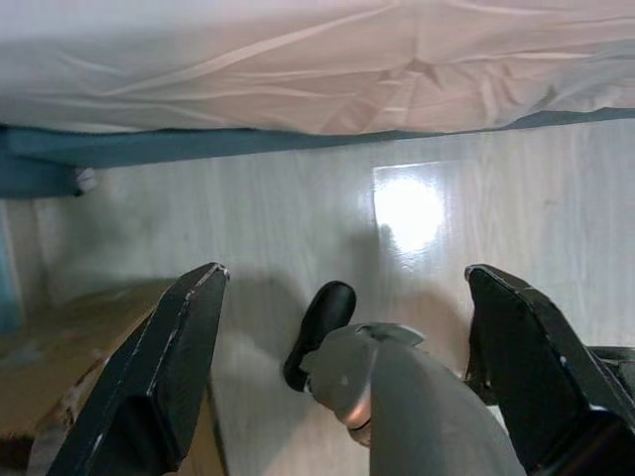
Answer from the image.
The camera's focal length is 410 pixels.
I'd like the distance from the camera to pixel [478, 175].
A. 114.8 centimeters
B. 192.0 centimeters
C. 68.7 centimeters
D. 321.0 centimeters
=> C
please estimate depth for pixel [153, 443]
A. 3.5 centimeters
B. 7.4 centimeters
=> B
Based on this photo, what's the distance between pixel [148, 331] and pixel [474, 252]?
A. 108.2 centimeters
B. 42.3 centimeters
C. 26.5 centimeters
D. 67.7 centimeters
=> D
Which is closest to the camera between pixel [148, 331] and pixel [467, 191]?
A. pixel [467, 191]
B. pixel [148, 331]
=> B
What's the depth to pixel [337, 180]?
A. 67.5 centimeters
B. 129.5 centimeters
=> A
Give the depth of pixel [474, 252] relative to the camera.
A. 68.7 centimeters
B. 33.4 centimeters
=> A
